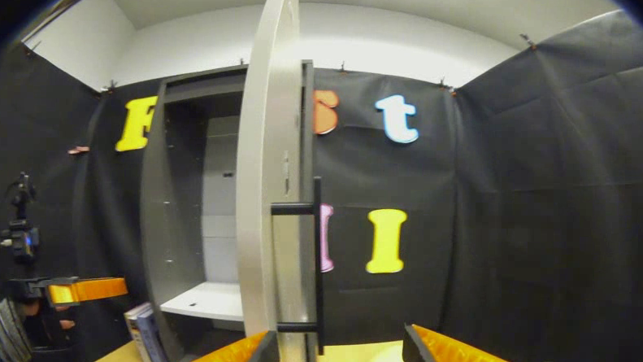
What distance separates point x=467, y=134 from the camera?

approx. 109.3 centimetres

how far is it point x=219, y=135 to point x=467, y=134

approx. 107.3 centimetres

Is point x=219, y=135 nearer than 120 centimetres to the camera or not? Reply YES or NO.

YES

